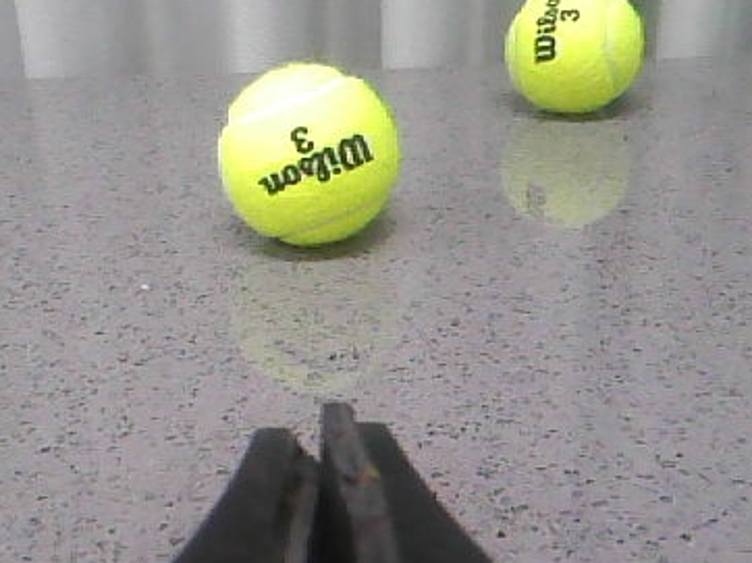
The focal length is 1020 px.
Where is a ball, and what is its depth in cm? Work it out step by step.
Position in the image: (308, 154)
Endpoints: (309, 63), (309, 246)
Apparent span = 246 − 63 = 183 px
True span ≈ 6.7 cm
Depth = focal length × true span / apparent span = 1020 × 6.7 / 183 = 37.3 cm
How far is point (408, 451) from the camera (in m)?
0.265
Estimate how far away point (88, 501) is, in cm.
25.3
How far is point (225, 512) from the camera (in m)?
0.098
